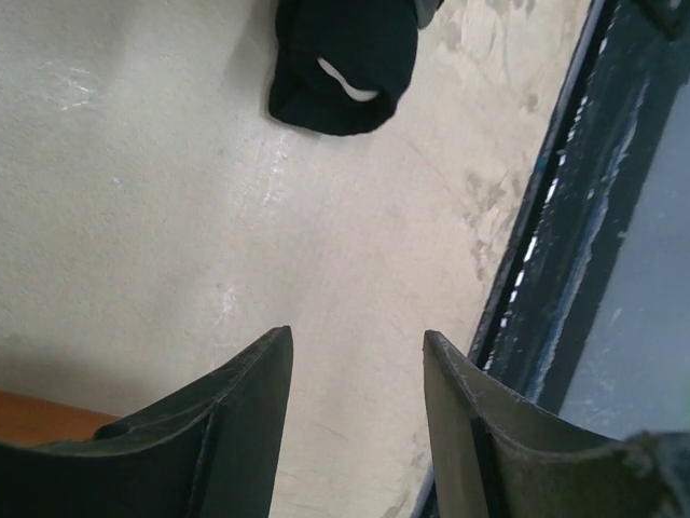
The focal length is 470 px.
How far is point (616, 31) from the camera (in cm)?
34.4
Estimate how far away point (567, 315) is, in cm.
37.8
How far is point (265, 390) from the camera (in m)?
0.110
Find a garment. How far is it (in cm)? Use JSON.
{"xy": [353, 32], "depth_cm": 18.6}
